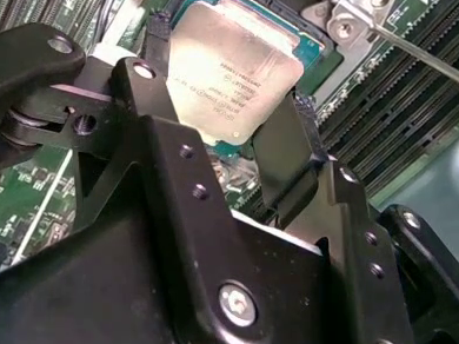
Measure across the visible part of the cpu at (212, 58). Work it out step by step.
Real size ≈ 4.2 cm
Opposite edges: (171, 32), (280, 101)
Apparent size = sqrt((280 - 171)^2 + (101 - 32)^2) = 129 px
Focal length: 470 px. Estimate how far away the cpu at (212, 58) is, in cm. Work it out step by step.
Distance = focal length * real size / apparent size = 470 * 4.2 / 129 = 15.3 cm
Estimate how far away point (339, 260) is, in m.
0.085
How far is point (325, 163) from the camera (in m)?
0.125
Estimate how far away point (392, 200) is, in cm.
18.4
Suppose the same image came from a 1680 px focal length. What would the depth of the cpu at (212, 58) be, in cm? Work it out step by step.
Distance = focal length * real size / apparent size = 1680 * 4.2 / 129 = 54.7 cm
